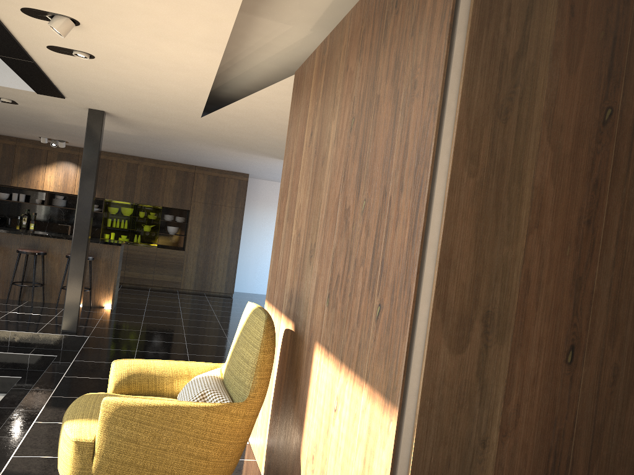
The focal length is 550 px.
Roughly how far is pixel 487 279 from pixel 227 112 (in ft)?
14.8

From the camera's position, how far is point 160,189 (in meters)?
11.5

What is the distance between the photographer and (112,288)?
28.2 ft

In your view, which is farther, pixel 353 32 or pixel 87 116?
pixel 87 116

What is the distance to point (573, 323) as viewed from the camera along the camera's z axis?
1.87 m

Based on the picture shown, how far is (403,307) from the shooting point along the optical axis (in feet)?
5.81

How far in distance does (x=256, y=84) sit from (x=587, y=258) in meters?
4.46

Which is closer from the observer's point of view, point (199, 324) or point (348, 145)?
point (348, 145)

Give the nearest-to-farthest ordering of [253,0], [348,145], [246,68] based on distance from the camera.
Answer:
[348,145] < [253,0] < [246,68]

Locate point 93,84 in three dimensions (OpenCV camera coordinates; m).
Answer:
(-2.13, -1.53, 5.24)

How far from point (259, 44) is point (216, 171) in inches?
295

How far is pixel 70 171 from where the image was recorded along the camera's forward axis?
1100 centimetres

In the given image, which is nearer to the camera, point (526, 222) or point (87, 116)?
point (526, 222)

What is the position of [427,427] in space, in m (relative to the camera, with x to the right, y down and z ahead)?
(0.35, 0.58, 1.74)

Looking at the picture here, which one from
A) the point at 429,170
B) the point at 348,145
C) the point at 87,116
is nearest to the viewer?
the point at 429,170

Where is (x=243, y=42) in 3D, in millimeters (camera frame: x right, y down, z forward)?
(-598, -1640, 4439)

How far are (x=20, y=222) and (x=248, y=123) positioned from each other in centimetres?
769

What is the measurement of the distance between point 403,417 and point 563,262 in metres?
0.74

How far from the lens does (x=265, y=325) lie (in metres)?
2.78

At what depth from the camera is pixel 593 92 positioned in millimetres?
1840

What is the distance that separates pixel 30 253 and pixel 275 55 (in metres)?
5.22

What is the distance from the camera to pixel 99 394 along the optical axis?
3.05 m

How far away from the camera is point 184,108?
5.81 metres
